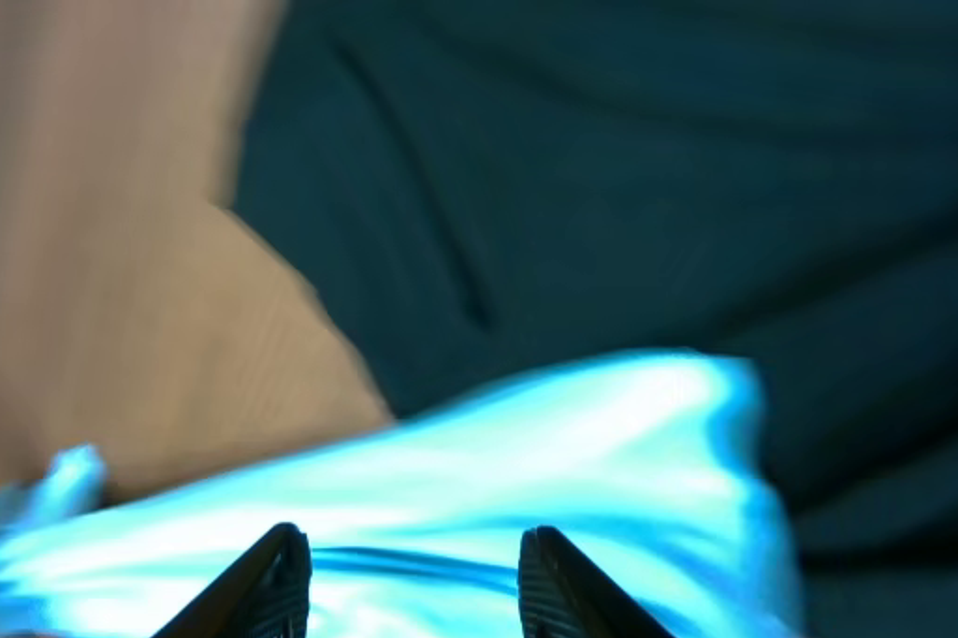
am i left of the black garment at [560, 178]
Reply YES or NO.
YES.
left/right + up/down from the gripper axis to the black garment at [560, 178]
Right by 7 centimeters, then up by 2 centimeters.
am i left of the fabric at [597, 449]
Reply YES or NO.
YES.
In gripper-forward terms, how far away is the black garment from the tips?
21 centimeters.
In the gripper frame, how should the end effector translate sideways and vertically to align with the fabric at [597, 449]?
Right by 9 centimeters, then down by 10 centimeters.
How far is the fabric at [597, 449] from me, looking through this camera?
29 centimeters.
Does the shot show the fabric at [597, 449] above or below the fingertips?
Above.
